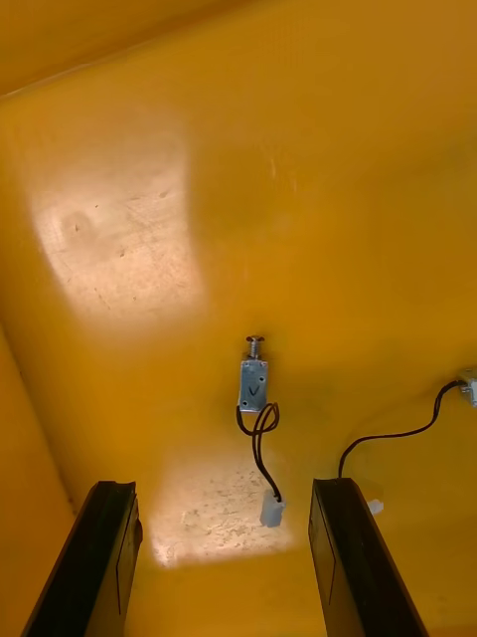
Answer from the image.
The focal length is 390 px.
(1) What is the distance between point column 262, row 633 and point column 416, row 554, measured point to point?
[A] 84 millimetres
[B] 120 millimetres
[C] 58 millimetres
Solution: A
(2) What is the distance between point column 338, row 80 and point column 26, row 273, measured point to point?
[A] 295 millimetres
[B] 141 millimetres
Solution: B
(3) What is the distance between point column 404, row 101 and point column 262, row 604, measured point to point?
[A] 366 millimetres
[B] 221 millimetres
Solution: B
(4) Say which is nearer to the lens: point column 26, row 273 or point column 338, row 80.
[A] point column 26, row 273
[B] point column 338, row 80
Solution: B
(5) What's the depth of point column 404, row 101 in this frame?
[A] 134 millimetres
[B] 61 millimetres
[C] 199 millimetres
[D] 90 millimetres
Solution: A
